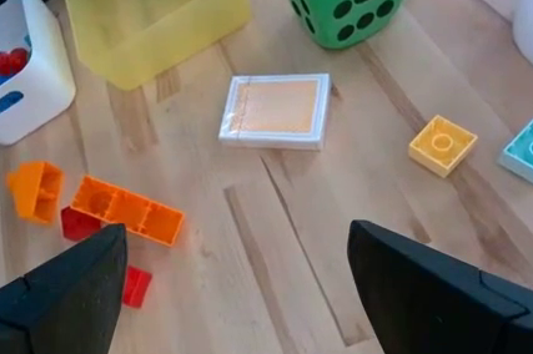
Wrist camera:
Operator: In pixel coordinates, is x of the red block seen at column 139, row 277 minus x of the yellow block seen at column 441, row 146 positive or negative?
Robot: Negative
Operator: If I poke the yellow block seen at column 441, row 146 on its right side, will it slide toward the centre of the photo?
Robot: Yes
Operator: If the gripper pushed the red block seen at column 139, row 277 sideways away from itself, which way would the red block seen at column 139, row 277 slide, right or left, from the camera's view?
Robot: Left
